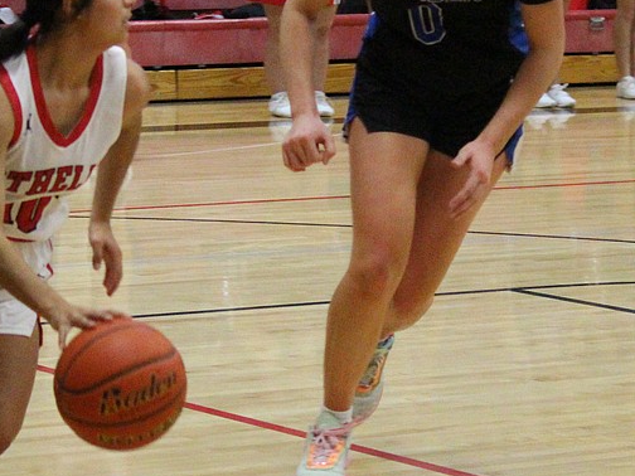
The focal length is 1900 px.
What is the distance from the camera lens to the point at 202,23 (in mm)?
12953

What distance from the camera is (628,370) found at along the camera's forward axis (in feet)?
16.5

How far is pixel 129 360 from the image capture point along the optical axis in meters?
3.16

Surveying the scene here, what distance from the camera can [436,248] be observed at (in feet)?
13.4

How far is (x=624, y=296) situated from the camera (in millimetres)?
6097

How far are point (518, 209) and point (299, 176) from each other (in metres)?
1.62

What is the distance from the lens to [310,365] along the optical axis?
16.8ft

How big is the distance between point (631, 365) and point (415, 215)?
1.29 meters

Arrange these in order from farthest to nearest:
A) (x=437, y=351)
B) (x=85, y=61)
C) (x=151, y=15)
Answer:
(x=151, y=15), (x=437, y=351), (x=85, y=61)

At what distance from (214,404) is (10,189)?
1.44 metres

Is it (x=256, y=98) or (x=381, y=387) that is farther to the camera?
(x=256, y=98)

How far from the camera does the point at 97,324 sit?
307cm

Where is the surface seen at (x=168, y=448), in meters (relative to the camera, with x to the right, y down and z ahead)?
(-0.34, 0.47, 4.27)

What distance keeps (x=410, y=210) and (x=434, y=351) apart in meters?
1.48

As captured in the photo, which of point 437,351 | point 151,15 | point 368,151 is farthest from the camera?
point 151,15

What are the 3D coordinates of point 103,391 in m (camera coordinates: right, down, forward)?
(-0.36, 0.25, 3.15)

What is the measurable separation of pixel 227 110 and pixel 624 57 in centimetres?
285

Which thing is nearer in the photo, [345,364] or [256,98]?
[345,364]

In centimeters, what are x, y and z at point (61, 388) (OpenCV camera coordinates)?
(-43, 25, 320)

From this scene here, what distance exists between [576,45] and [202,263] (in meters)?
8.17

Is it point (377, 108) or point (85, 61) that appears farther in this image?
point (377, 108)

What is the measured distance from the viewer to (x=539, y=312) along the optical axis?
5.83 m

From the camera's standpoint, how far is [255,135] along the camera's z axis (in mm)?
11079
